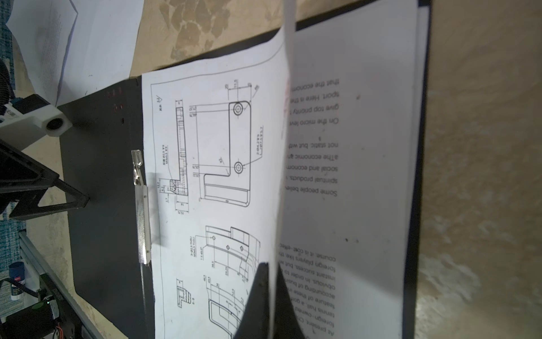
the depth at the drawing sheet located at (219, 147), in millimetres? 149 millimetres
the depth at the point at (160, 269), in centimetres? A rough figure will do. 20 centimetres
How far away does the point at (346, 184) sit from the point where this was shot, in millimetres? 111 millimetres
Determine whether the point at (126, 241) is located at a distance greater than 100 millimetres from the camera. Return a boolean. true
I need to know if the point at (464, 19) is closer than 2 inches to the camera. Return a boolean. false
